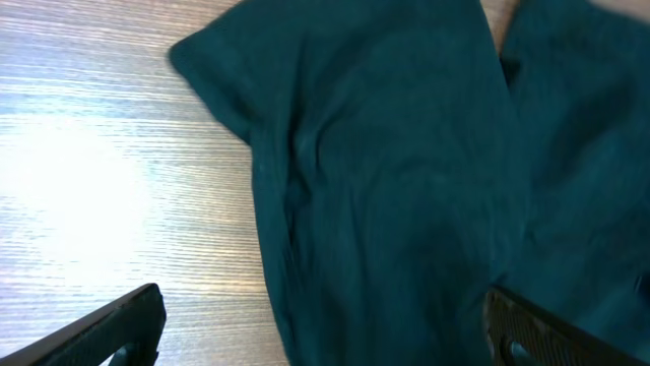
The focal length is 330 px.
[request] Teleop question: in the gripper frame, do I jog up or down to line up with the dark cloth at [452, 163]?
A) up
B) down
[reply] B
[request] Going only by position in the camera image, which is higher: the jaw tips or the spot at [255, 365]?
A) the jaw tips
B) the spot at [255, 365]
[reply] A
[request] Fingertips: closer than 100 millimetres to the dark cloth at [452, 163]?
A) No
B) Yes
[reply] A
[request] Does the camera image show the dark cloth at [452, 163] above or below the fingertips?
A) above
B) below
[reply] A
